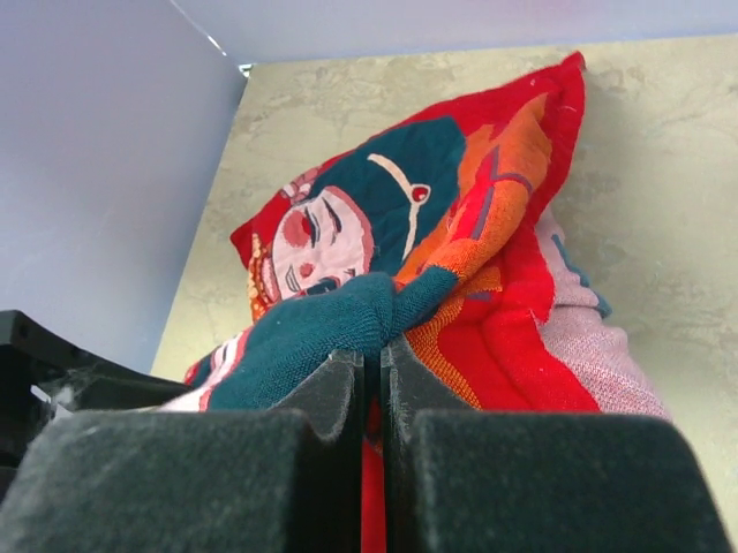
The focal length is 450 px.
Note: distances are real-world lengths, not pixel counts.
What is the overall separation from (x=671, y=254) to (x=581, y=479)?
519 millimetres

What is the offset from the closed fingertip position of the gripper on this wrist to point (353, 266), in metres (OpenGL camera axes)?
(-0.024, 0.033, -0.343)

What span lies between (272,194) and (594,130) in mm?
450

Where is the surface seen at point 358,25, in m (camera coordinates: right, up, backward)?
(-0.027, 0.366, -0.640)

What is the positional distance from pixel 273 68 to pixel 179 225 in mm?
312

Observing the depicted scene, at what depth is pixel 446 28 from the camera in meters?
0.600

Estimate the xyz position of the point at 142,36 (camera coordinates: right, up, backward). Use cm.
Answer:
(-34.2, 36.0, -65.3)

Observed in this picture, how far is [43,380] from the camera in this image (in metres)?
0.250

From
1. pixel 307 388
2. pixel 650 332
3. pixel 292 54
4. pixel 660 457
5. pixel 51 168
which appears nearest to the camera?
pixel 660 457

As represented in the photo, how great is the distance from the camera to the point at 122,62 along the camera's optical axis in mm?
635

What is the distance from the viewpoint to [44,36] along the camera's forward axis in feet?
1.799

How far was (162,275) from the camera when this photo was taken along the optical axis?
74.5 centimetres

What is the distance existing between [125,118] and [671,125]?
0.711m

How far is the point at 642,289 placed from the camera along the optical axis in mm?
463

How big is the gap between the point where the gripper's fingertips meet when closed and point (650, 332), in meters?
0.410

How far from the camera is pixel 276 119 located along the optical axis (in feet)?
2.412

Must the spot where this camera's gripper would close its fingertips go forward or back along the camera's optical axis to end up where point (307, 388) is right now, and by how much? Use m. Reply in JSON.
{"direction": "back", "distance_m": 0.060}

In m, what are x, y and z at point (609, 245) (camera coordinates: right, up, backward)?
(0.252, 0.040, -0.486)

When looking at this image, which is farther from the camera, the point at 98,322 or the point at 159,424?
the point at 98,322

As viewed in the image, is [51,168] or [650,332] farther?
[51,168]

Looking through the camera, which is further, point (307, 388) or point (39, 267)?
point (39, 267)

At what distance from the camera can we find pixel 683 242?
18.07 inches

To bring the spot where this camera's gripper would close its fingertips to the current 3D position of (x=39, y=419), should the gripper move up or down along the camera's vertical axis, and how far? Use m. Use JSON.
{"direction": "down", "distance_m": 0.062}

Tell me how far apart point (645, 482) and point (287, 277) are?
1.692 feet

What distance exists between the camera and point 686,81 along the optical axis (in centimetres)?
49.7

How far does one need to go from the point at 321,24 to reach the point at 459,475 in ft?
2.439

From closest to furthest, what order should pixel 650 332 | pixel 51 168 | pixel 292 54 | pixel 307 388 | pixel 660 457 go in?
1. pixel 660 457
2. pixel 307 388
3. pixel 650 332
4. pixel 51 168
5. pixel 292 54
